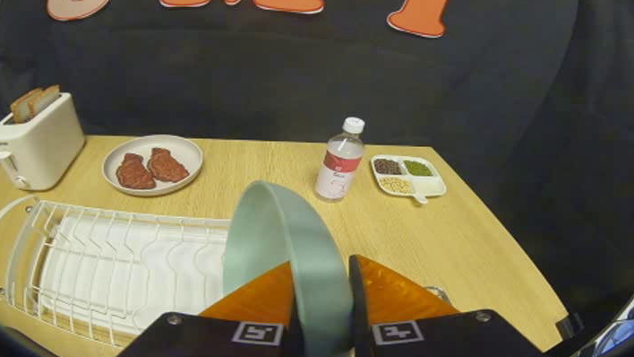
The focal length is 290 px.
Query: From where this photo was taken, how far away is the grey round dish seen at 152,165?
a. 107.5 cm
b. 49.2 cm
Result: b
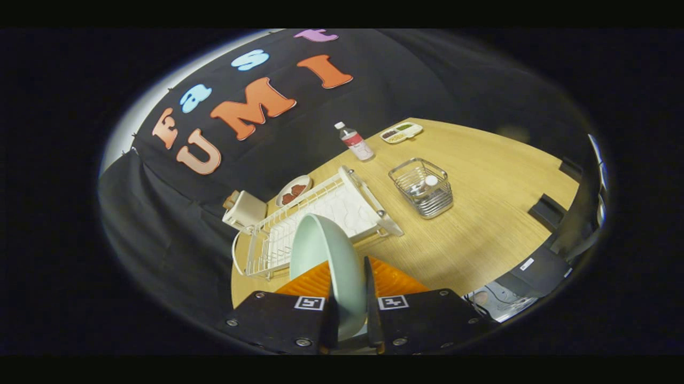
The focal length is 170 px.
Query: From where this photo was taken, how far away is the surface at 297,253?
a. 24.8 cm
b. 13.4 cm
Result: a
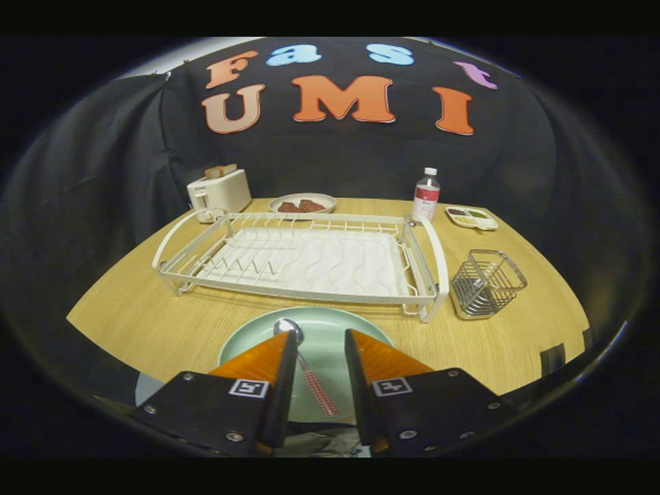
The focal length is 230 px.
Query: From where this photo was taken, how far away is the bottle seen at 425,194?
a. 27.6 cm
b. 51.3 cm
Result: b
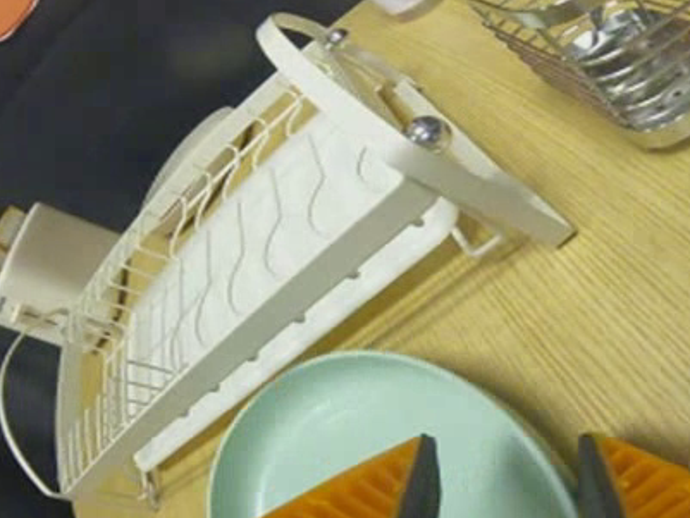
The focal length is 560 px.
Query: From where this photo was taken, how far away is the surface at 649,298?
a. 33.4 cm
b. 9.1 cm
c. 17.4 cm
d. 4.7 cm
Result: c
